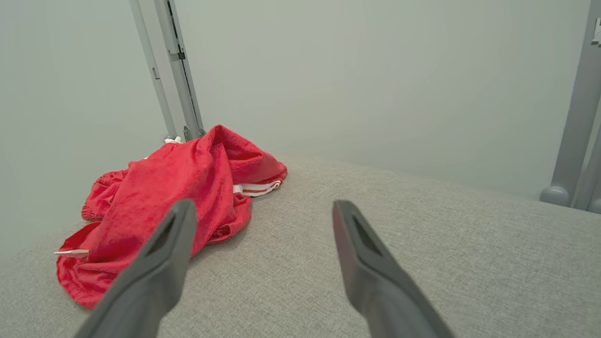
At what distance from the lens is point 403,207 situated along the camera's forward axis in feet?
1.241

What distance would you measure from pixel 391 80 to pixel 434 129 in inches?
5.09

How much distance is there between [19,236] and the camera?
2.731 feet

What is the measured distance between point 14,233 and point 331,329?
38.74 inches

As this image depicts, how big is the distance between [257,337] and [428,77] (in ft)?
1.974

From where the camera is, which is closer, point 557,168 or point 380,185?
point 380,185

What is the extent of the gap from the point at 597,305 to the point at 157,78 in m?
1.105

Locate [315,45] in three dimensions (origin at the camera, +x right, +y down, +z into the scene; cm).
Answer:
(3.2, -28.1, 81.0)

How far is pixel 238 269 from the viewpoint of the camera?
1.007ft

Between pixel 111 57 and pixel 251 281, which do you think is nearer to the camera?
pixel 251 281

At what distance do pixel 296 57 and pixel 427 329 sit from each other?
842mm

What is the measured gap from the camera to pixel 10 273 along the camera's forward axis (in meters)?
0.359

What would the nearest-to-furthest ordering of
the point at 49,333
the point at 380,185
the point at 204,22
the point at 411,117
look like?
the point at 49,333, the point at 380,185, the point at 411,117, the point at 204,22

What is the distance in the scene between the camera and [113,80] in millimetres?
955

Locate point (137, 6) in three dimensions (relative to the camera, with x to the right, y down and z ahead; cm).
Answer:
(-47.5, -47.8, 96.9)

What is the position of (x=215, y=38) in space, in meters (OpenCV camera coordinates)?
(-0.244, -0.378, 0.989)

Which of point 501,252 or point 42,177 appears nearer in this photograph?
point 501,252

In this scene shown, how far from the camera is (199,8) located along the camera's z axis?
986 mm

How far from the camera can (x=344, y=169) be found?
485mm

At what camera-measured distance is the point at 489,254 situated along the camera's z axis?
0.989 ft

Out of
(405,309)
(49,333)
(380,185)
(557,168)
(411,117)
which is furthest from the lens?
(411,117)

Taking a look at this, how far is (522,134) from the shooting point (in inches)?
25.27

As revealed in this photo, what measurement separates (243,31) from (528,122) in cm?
67.0
